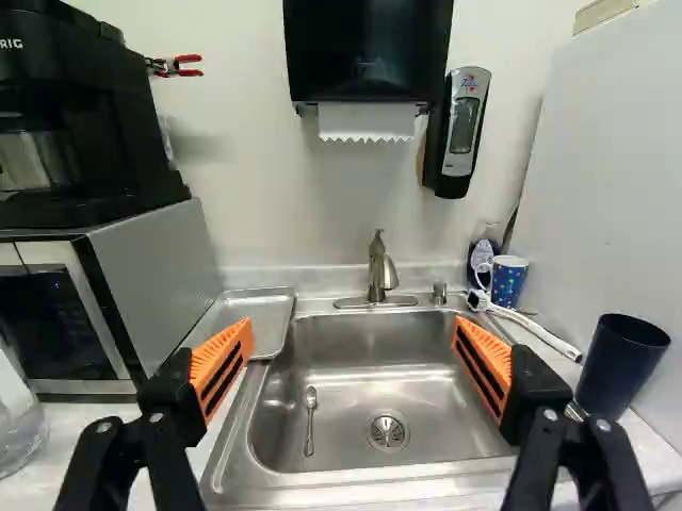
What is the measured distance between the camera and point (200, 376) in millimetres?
123

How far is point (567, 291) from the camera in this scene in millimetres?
580

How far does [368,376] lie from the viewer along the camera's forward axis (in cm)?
76.4

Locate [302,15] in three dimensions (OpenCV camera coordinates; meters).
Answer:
(-0.082, -0.420, 0.419)

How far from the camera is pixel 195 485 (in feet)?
0.269

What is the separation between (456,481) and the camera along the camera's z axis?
0.352 meters

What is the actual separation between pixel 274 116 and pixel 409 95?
37.0 centimetres

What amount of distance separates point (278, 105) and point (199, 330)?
62.2 cm

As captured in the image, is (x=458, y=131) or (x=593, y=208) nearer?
(x=593, y=208)

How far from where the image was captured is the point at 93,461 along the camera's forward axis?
8.6 centimetres

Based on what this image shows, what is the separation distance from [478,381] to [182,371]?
0.511ft

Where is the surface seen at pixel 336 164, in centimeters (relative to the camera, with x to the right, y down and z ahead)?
(-4.2, -28.8, 72.4)

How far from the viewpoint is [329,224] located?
79.0 cm

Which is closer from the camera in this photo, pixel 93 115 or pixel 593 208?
pixel 93 115

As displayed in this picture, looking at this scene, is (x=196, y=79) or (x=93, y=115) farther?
(x=196, y=79)

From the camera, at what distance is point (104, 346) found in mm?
410

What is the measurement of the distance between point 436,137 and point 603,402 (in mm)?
641

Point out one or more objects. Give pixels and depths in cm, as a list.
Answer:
- white hose (537, 330): 62.5 cm
- metal tray (261, 311): 74.4 cm
- coffee maker (80, 118): 40.7 cm
- spoon (310, 417): 65.9 cm
- dark cup (620, 368): 38.0 cm
- microwave (91, 305): 37.8 cm
